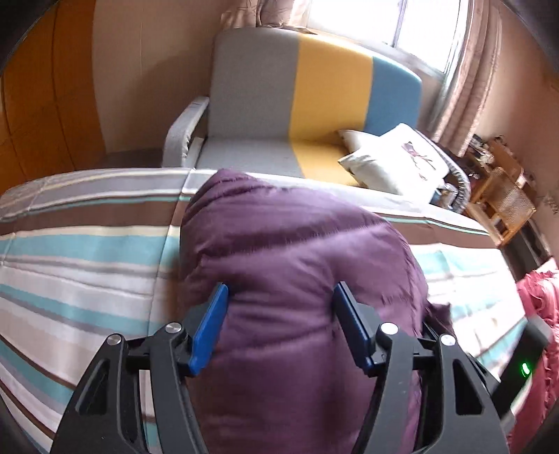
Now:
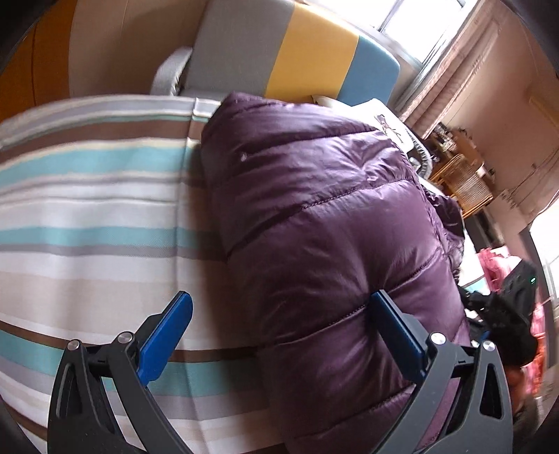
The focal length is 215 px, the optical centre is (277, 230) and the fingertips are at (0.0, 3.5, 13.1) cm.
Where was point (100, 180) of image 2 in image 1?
[97, 269]
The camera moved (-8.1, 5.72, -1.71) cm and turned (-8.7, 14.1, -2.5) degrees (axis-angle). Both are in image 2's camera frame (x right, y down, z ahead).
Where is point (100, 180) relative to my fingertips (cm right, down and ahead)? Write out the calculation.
In image 1: (97, 269)
Lens distortion: too large to triangulate
Estimated depth ≈ 14.5 cm
Right of the camera ≈ -16.6 cm
Down from the camera ≈ -4.7 cm
Offset = (right, down, depth) − fingertips = (-16.6, -4.7, 14.5) − (0.0, 3.5, 13.1) = (-16.6, -8.2, 1.4) cm
Would closing now pinch that exact spot? no
